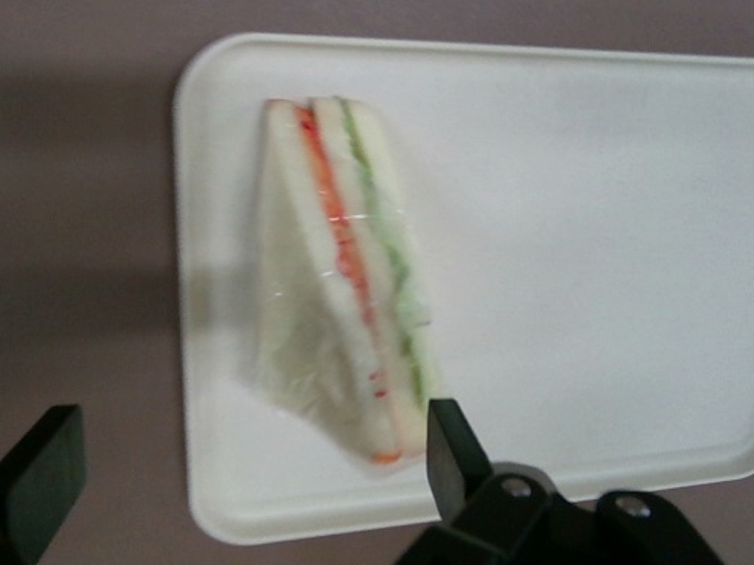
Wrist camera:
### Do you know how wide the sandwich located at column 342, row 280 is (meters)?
0.07 m.

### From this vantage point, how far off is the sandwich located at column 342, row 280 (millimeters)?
247 mm.

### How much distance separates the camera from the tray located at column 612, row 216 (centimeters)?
32 cm.

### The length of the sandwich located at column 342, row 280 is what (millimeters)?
152 mm.

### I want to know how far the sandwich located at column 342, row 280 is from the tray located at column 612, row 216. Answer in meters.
0.16 m.

